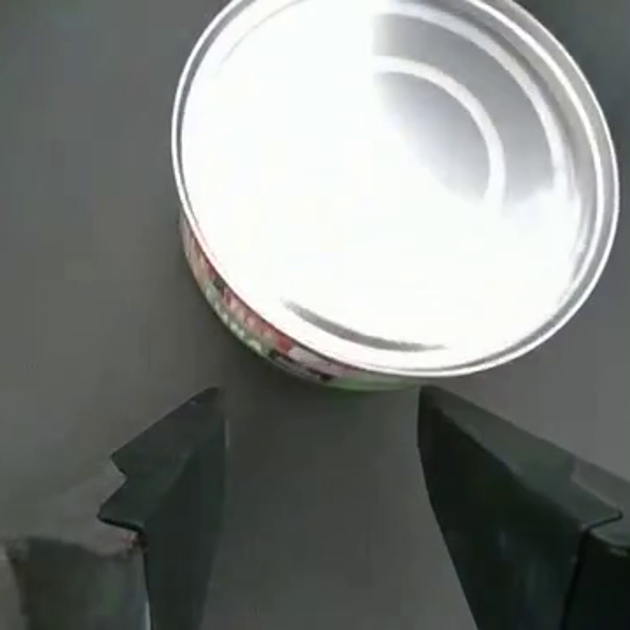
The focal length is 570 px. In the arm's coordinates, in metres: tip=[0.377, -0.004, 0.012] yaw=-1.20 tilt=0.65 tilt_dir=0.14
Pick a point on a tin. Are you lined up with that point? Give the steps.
Tin: pixel (394, 165)
Where the gripper would land if it went straight down: (301, 426)
Gap right in the image ≈ 0.011 m
Gap up in the image ≈ 0.044 m
Image right, in the arm's axes = (cos(yaw), sin(yaw)) = (cos(-1.20), sin(-1.20)) = (0.362, -0.932)
Image up, in the arm's axes = (-sin(yaw), cos(yaw)) = (0.932, 0.362)
Move = gap right × image right + gap up × image up = 0.011 × (0.362, -0.932) + 0.044 × (0.932, 0.362) = (0.045, 0.006) m
New position = tip + move = (0.377, -0.004) + (0.045, 0.006) = (0.422, 0.002) m
Length of the move = √(0.045² + 0.006²) = 0.045 m
Lined up (within 0.02 m)? 0.045 ≥ 0.02, so no
